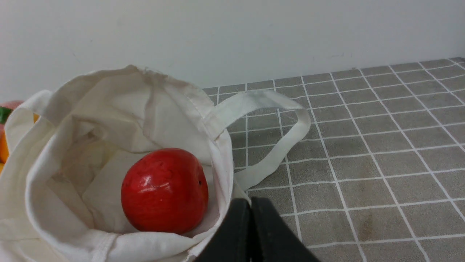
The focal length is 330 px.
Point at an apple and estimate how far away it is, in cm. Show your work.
Location: (164, 190)
Edges: (121, 191), (208, 191)
Size in the image = 208 - 121 = 87 px
Real size ≈ 8.0 cm
Depth = focal length * real size / size in the image = 330 * 8.0 / 87 = 30.3 cm
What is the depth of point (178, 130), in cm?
36.8
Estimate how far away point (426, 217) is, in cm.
31.5
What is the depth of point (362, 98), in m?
0.516
